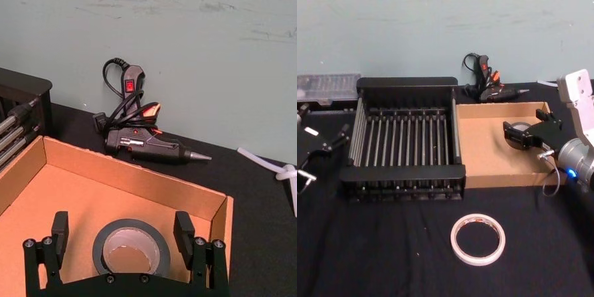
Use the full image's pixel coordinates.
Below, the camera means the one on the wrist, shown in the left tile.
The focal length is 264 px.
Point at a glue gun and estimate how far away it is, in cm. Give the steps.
Pixel: (144, 139)
Edges: (105, 151), (160, 109)
Apparent span = √((160 − 105)² + (151 − 109)²) = 69 px
Real span ≈ 8.3 cm
Distance = focal length × real span ÷ apparent span = 264 × 8.3 ÷ 69 = 31.8 cm
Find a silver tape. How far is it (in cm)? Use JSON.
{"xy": [131, 247], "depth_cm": 23.0}
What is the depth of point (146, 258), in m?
0.223
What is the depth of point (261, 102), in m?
0.291
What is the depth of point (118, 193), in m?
0.277
